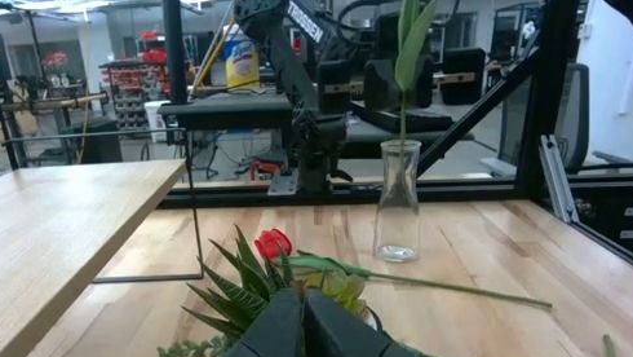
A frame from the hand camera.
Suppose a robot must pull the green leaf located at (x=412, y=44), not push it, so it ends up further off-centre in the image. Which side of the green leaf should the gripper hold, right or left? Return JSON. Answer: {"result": "right"}
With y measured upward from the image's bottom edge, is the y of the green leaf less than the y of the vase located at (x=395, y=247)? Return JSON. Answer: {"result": "no"}
